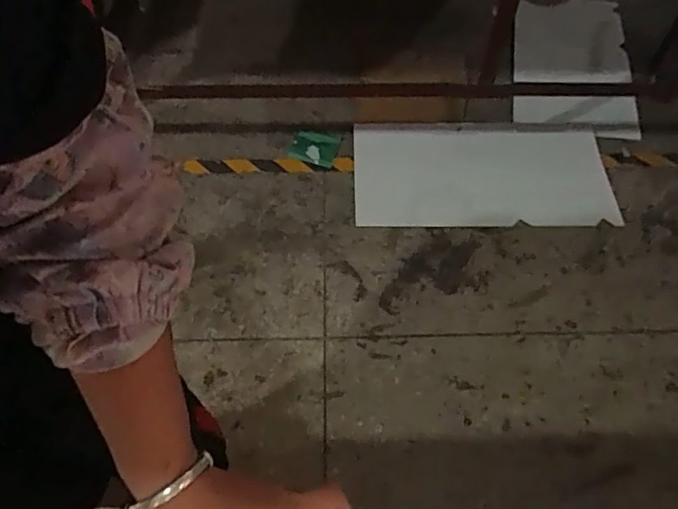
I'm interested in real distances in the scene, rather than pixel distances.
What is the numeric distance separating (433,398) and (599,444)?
352mm

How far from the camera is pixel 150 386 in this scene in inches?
12.15

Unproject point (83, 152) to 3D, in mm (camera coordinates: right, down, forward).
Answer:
(-123, -49, 258)

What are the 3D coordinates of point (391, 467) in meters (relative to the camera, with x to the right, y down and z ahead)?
(0.108, 0.440, 1.109)

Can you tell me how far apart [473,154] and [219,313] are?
32.18 inches

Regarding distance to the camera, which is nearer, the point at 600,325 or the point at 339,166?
the point at 600,325

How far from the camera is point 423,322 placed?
4.100 feet

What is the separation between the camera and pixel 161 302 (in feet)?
0.997

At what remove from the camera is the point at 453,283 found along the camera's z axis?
50.95 inches

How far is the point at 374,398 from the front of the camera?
1.140m

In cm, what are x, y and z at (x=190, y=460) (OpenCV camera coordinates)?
(-8.4, 11.7, 30.3)

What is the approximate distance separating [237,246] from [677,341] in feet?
3.470

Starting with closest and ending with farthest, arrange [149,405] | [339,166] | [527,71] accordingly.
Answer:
[149,405]
[339,166]
[527,71]

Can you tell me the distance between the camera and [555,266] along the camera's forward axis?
1.314 meters

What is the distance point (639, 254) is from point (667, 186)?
24.9cm

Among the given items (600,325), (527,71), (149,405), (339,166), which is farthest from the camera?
(527,71)

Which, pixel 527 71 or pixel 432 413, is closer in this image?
pixel 432 413

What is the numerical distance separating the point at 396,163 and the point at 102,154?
1.288m

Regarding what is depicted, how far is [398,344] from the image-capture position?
121.0 cm

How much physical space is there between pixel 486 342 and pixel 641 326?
36.3 cm

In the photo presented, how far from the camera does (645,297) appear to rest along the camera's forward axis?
4.178ft

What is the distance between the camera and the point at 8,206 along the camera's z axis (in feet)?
0.851

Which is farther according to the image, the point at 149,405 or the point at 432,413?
the point at 432,413
